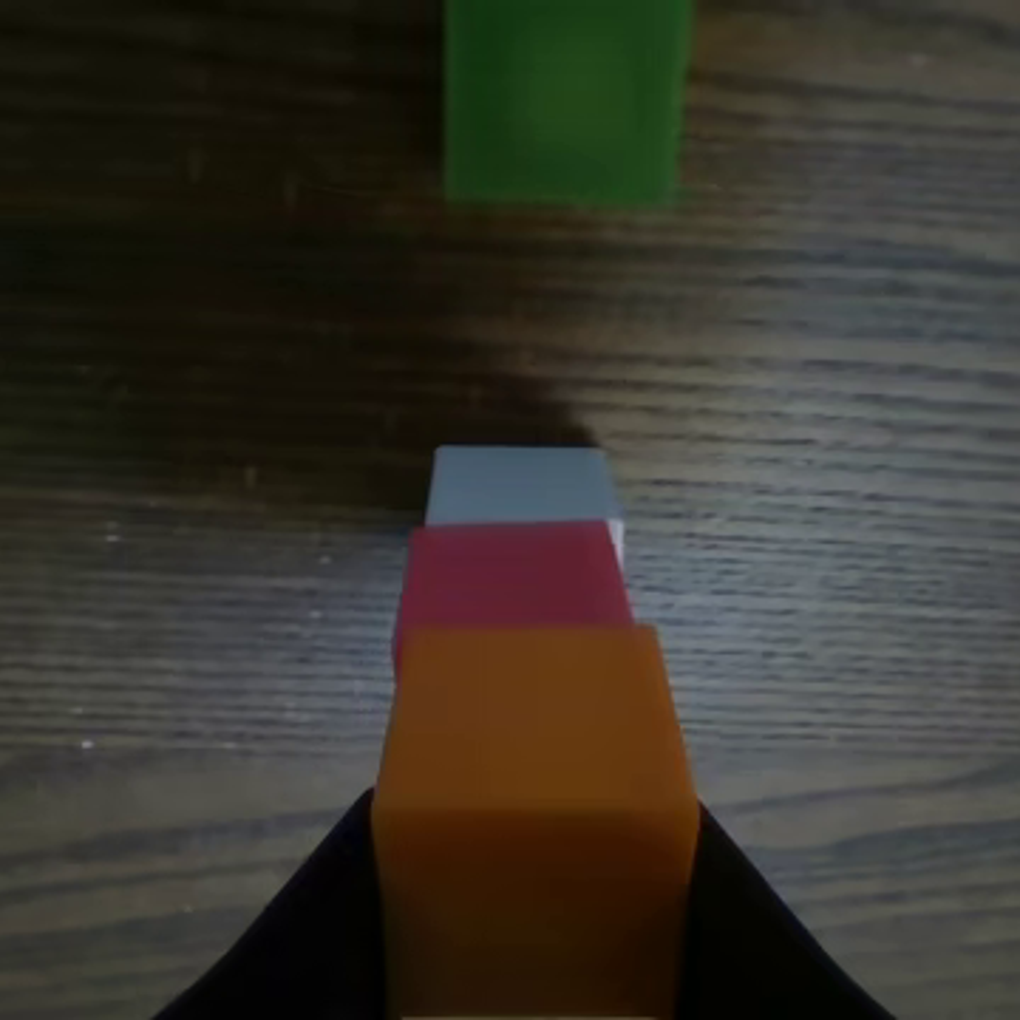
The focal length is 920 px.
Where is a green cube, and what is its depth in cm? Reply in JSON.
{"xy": [568, 69], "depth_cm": 9.8}
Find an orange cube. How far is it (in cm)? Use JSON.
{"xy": [534, 794], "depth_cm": 7.6}
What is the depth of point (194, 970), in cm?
6.3
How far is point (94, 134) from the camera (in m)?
0.122
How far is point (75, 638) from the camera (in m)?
0.151
